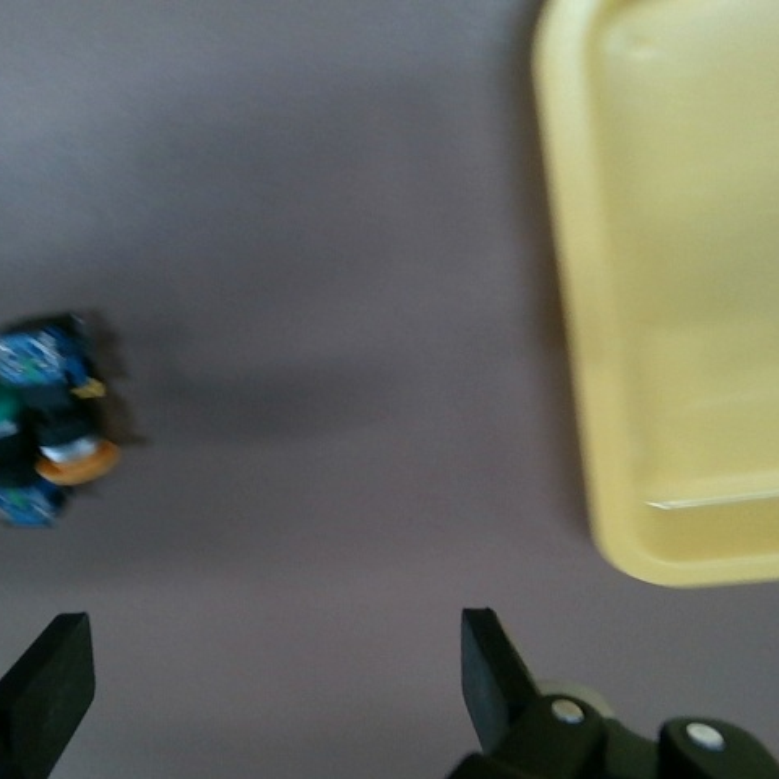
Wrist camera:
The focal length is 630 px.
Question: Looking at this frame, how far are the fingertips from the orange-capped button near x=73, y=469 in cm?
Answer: 18.6 cm

